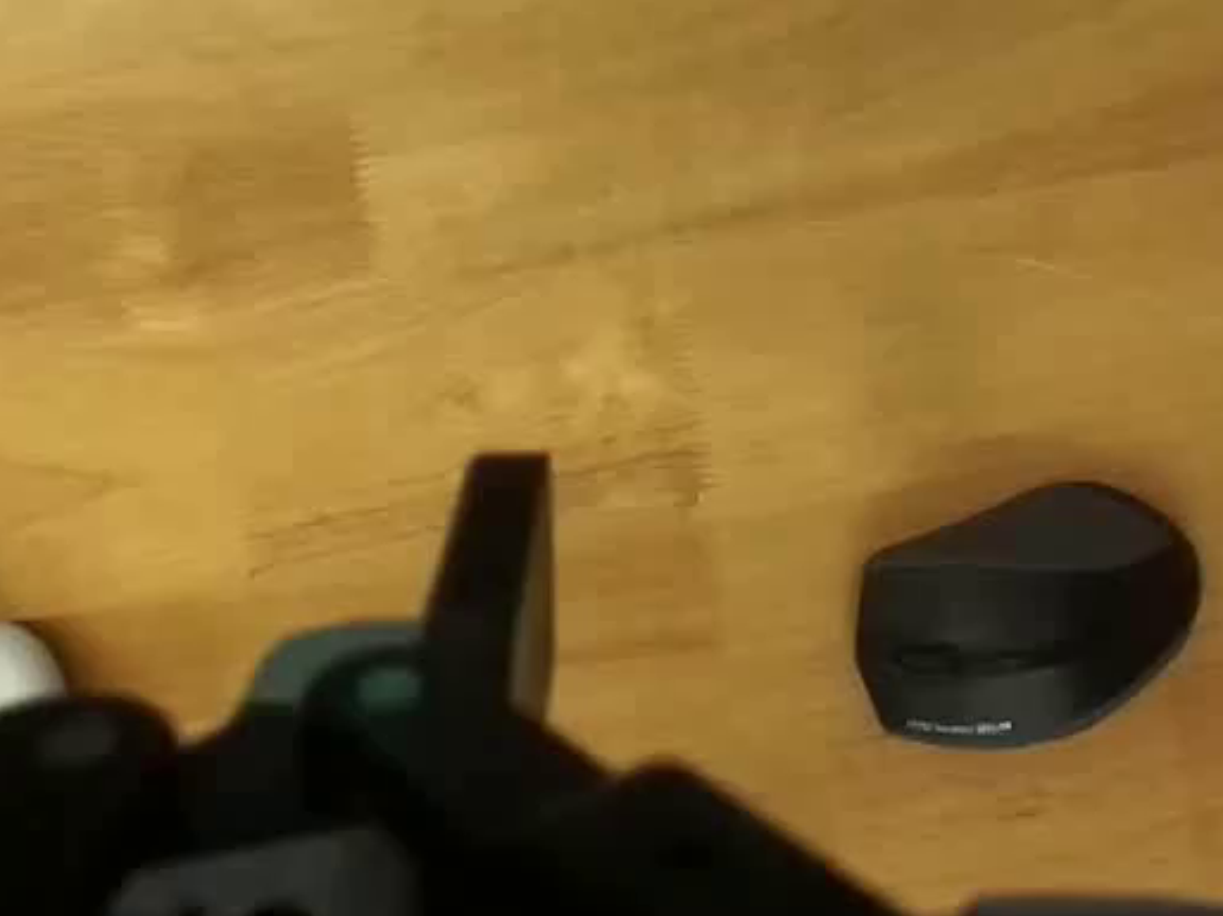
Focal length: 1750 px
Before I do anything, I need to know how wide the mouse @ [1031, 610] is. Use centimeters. 6.8
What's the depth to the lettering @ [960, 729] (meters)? 0.498
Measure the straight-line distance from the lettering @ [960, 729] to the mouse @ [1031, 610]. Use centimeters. 4.1
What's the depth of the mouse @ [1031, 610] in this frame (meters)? 0.489
